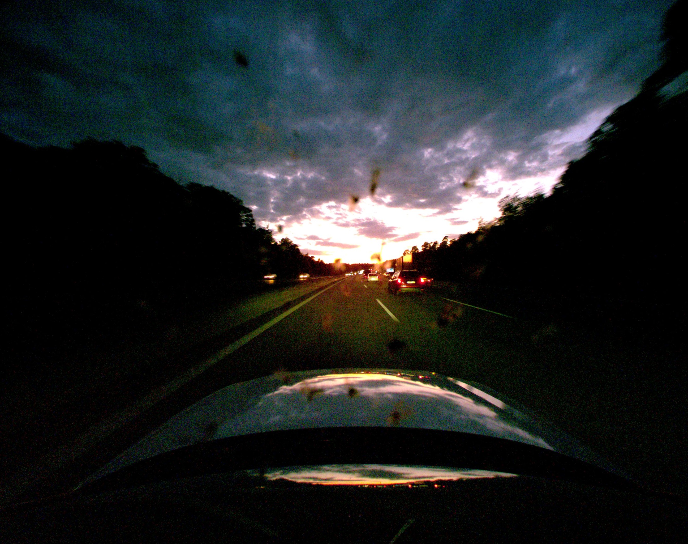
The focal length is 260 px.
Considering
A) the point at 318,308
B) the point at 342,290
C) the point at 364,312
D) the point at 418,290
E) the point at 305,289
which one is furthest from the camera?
the point at 342,290

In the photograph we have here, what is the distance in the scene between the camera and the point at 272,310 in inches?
418

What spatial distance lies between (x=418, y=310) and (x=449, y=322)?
8.06ft

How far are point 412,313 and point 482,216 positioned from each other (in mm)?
71963

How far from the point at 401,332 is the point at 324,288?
19.3 meters

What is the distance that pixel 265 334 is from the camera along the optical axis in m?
6.50

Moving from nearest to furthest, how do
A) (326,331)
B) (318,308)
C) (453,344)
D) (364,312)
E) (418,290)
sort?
(453,344) < (326,331) < (364,312) < (318,308) < (418,290)

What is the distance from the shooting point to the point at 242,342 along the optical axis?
5.78m

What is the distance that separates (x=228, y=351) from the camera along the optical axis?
510 centimetres

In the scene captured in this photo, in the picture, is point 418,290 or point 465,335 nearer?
point 465,335

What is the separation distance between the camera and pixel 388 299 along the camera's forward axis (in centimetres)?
1468

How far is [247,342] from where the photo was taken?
226 inches

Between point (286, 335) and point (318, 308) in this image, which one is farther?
point (318, 308)

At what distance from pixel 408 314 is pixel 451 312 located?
164 cm

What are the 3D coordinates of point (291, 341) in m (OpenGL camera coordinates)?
(-1.31, -1.58, -5.81)

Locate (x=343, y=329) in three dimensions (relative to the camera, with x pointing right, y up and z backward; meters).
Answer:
(-0.15, -1.57, -6.97)

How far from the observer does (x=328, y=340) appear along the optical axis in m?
6.03

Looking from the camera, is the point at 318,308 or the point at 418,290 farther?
the point at 418,290

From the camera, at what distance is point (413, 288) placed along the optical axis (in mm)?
14799

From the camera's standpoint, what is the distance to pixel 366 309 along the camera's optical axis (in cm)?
1049

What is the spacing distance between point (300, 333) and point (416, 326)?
3.18m

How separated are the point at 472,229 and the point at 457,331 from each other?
73390 millimetres

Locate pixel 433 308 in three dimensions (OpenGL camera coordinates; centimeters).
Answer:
(345, -154, -1053)
